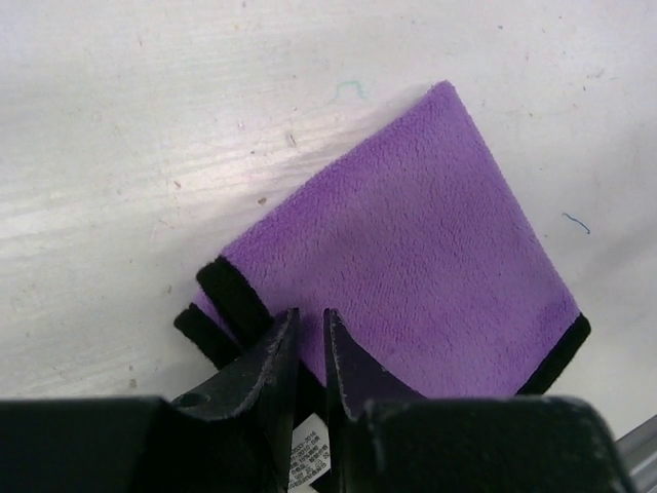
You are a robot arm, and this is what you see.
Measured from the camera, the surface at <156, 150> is 0.150 metres away.
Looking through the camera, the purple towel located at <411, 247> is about 0.177 metres away.
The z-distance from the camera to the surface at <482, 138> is 0.192 metres.
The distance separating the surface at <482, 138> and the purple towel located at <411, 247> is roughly 0.066 metres.
